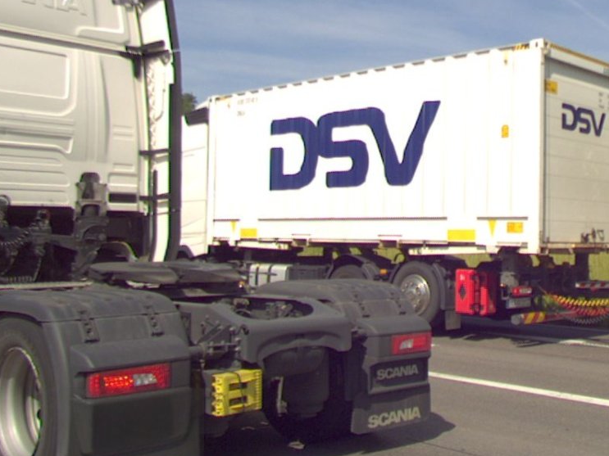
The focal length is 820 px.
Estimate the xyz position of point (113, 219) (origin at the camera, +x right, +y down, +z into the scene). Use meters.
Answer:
(-1.78, -0.08, 8.29)

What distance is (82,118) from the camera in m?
7.83

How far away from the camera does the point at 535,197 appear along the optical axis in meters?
10.1

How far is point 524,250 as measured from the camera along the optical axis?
10301mm

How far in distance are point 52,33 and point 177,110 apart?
4.11ft

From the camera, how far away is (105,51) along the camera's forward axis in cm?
807

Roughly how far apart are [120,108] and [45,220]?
1.31m

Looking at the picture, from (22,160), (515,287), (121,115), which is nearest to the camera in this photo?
(22,160)

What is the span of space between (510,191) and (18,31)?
598cm

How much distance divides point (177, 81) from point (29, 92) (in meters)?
1.28

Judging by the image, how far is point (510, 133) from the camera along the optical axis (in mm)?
10465

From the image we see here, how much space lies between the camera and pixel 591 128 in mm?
9541

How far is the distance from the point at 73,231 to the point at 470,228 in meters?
5.20

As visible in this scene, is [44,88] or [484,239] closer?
[44,88]

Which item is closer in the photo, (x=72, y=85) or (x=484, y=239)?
(x=72, y=85)

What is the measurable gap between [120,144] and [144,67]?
0.83 meters

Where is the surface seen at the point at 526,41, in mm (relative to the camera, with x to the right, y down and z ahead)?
(2845, -2323, 10120)

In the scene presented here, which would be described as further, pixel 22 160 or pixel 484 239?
pixel 484 239

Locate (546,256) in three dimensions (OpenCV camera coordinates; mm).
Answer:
(3082, 358, 10092)

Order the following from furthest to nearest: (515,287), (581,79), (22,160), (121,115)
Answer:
(515,287) > (581,79) > (121,115) > (22,160)

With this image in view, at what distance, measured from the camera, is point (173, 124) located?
26.3ft

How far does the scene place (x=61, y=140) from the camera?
770 centimetres

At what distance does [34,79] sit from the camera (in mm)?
7593
